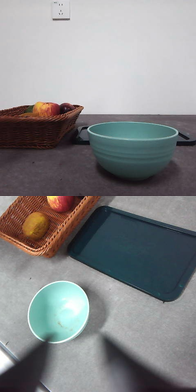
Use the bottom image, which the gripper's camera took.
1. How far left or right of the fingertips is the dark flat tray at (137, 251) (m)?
0.133m to the right
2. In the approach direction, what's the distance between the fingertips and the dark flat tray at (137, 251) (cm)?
around 29.8cm
